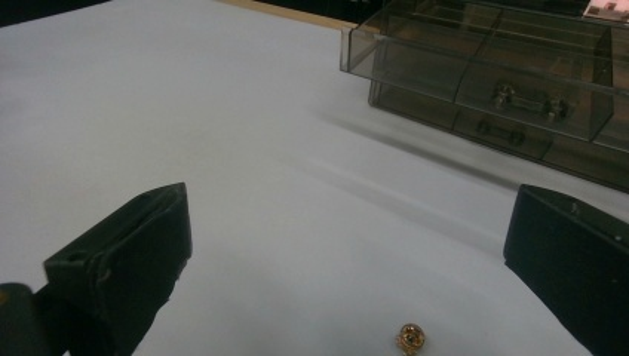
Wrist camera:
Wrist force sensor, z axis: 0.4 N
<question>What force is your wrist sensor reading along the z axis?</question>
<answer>0.4 N</answer>
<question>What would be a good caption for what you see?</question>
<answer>Small gold object near see-through drawers</answer>
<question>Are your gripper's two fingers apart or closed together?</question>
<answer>They are apart, with a wide gap between them.</answer>
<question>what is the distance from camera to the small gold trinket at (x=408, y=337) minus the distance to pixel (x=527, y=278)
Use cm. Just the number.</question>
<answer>7.2</answer>
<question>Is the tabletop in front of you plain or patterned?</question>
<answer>Plain, with no pattern</answer>
